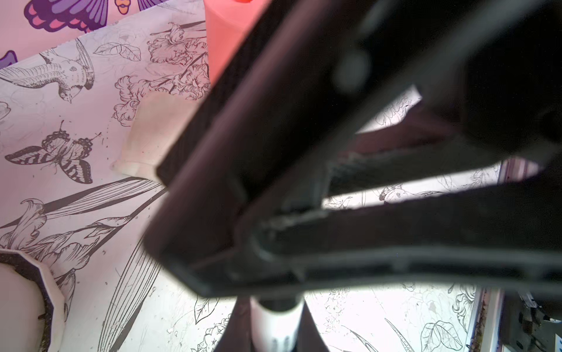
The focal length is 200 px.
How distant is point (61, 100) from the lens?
27.0cm

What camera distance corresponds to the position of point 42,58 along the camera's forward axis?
0.940 feet

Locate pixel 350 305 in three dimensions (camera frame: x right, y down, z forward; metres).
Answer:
(0.104, 0.160, 0.253)

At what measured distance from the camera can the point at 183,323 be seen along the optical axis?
0.695ft

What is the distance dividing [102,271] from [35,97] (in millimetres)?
241

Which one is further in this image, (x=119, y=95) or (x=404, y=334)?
(x=119, y=95)

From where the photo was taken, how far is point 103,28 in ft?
1.077

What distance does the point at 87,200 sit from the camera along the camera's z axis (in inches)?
9.23

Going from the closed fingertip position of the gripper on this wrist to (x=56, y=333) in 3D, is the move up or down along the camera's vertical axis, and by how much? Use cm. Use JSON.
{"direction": "down", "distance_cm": 9.1}

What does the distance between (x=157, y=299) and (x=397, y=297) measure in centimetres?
30.2

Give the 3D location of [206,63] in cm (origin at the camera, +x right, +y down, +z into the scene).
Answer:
(-11.1, -17.7, 34.5)

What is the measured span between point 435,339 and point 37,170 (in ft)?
1.762

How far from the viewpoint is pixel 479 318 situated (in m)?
0.281

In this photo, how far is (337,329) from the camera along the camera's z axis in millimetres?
240

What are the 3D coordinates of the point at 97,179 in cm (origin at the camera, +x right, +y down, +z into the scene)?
(-21.4, 0.8, 24.5)

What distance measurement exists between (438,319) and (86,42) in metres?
0.644

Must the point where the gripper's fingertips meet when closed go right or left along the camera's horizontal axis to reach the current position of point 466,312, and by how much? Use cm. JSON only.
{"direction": "right", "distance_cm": 28.0}

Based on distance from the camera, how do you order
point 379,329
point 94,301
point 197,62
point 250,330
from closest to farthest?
point 250,330 < point 94,301 < point 379,329 < point 197,62

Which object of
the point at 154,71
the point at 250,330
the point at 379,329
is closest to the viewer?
the point at 250,330

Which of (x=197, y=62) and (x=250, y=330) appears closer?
(x=250, y=330)

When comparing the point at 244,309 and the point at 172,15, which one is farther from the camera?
the point at 172,15

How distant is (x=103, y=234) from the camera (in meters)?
0.226

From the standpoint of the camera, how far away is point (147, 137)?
26.8cm

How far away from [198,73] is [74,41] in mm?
190

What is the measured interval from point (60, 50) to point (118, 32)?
86 millimetres

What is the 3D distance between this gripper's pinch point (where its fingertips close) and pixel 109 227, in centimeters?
23.0

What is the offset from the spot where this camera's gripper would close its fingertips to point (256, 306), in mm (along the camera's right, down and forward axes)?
(-3, -13, -34)
